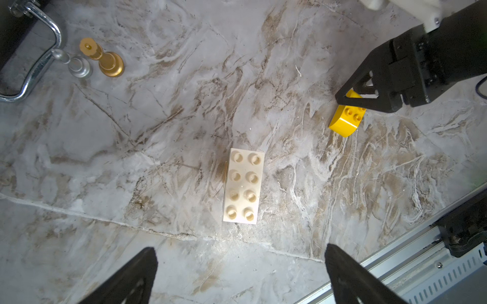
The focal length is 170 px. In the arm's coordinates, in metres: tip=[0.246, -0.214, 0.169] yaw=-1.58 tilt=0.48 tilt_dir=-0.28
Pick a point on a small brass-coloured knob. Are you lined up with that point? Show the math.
Small brass-coloured knob: at (110, 62)
Going straight down, the gripper lands at: (231, 217)
Error right in the picture ≈ -0.142 m
Error up in the picture ≈ 0.162 m
Picture right, in the arm's axes = (cos(yaw), sin(yaw)) = (cos(-1.58), sin(-1.58)) = (-0.009, -1.000)
Picture up, in the arm's axes = (-sin(yaw), cos(yaw)) = (1.000, -0.009)
Move = error right × picture right + error up × picture up = -0.142 × (-0.009, -1.000) + 0.162 × (1.000, -0.009) = (0.163, 0.141) m
Goal = tip + move = (0.246, -0.214) + (0.163, 0.141) = (0.409, -0.073) m
Distance to move = √(0.163² + 0.141²) = 0.216 m
Lined up (within 0.02 m)? 0.216 ≥ 0.02, so no
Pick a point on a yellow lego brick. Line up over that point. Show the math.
Yellow lego brick: at (349, 115)
Going straight down, the gripper lands at: (231, 217)
Error right in the picture ≈ 0.178 m
Error up in the picture ≈ 0.107 m
Picture right, in the arm's axes = (cos(yaw), sin(yaw)) = (cos(-1.58), sin(-1.58)) = (-0.009, -1.000)
Picture up, in the arm's axes = (-sin(yaw), cos(yaw)) = (1.000, -0.009)
Move = error right × picture right + error up × picture up = 0.178 × (-0.009, -1.000) + 0.107 × (1.000, -0.009) = (0.105, -0.179) m
Goal = tip + move = (0.246, -0.214) + (0.105, -0.179) = (0.351, -0.393) m
Distance to move = √(0.105² + (-0.179)²) = 0.208 m
Lined up already (within 0.02 m)? 0.208 ≥ 0.02, so no
